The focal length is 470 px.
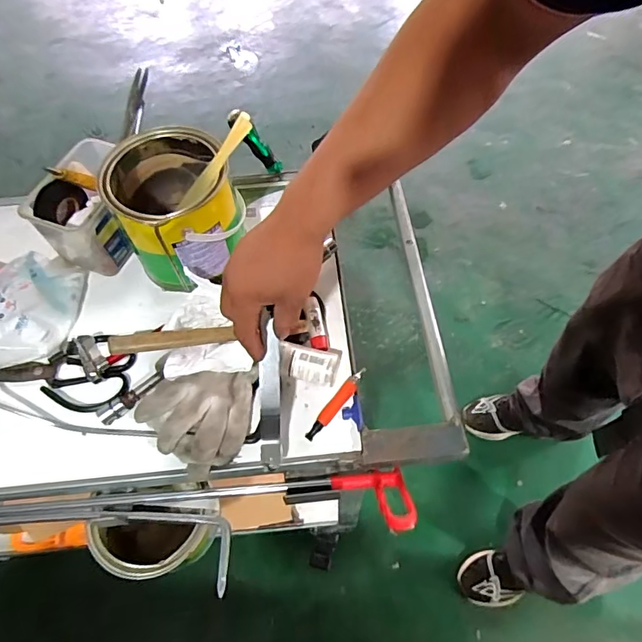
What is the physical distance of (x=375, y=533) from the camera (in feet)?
3.600

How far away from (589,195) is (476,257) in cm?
49.3

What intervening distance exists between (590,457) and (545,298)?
0.474 metres

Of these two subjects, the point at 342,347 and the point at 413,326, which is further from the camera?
the point at 413,326

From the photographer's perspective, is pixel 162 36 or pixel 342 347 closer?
pixel 342 347

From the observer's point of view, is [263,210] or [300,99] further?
[300,99]

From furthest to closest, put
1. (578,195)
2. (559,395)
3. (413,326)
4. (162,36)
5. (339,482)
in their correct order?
(162,36), (578,195), (413,326), (559,395), (339,482)

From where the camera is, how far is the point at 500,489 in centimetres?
115.2

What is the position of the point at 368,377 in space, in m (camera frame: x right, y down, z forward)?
(0.127, 0.151, 1.258)

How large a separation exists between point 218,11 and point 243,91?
620 mm

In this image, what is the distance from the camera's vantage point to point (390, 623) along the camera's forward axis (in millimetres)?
1010

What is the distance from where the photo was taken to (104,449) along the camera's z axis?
567mm

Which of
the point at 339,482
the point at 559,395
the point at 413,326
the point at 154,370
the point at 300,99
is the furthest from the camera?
the point at 300,99

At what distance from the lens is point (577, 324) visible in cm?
64.9

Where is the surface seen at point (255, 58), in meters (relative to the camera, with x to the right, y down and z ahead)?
(-0.284, -1.147, 2.038)

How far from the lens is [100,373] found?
591 mm

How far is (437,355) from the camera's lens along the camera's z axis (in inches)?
23.44

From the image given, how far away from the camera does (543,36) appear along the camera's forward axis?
0.361m

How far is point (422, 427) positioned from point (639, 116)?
192.6 centimetres

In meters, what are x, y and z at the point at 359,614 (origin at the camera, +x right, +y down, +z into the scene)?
(0.084, 0.635, 1.007)

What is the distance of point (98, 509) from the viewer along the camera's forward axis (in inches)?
21.42

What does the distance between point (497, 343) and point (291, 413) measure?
93.9 cm

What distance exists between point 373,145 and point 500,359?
107.3 centimetres
